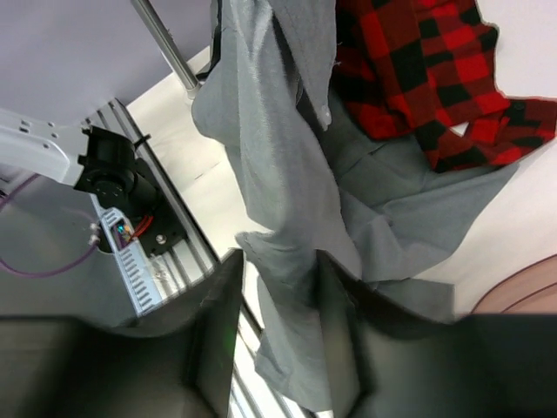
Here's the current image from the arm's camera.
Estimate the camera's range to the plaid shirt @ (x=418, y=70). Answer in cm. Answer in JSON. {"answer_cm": 31.9}
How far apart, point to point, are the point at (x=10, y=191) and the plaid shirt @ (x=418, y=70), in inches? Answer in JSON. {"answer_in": 31.0}
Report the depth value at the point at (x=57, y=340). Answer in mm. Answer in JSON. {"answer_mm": 33}
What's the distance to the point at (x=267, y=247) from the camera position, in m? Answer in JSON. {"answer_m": 0.123}
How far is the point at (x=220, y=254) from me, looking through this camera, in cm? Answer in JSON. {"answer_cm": 48.8}
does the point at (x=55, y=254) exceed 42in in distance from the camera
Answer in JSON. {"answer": false}
